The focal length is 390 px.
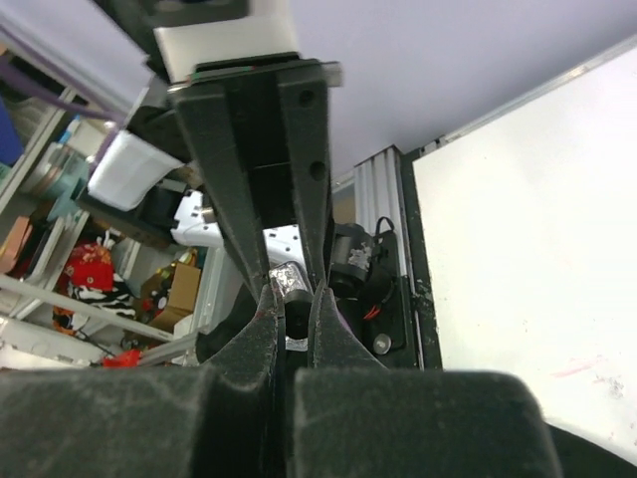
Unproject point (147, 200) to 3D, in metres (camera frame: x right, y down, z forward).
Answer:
(-0.209, -0.049, 0.469)

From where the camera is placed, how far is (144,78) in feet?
2.087

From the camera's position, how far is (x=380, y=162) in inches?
29.61

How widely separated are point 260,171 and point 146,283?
2250 millimetres

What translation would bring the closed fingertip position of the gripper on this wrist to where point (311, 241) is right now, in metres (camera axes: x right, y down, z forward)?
(0.001, -0.019, 0.037)

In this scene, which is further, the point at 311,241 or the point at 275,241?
the point at 275,241

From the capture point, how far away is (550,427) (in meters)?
0.373

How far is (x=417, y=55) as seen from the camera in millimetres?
592

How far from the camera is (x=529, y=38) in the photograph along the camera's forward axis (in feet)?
1.848

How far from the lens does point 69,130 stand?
2.089m

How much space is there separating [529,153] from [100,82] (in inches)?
26.62

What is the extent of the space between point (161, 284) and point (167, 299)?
0.154m

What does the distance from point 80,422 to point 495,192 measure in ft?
1.934

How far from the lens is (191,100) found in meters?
0.161

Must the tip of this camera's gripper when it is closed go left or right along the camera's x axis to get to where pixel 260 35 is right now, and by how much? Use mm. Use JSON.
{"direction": "left", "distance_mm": 21}

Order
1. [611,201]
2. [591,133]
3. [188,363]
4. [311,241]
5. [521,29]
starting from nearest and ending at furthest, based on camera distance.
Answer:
1. [311,241]
2. [611,201]
3. [591,133]
4. [521,29]
5. [188,363]

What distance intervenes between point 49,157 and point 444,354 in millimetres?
2208

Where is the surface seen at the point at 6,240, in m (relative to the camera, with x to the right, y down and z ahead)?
(-1.401, -0.003, 1.717)

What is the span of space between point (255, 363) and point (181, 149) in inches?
10.69

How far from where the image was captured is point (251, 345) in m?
0.089

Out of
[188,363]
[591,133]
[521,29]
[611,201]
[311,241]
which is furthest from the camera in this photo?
[188,363]

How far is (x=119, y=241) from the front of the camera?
2.141 meters

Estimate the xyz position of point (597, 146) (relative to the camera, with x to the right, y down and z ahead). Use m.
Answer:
(0.345, -0.118, 0.482)

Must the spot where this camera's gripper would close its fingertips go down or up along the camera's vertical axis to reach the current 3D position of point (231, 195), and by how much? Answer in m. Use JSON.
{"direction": "up", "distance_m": 0.040}

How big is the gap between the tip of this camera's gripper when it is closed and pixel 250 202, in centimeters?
5.6

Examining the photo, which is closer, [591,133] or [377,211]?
[591,133]
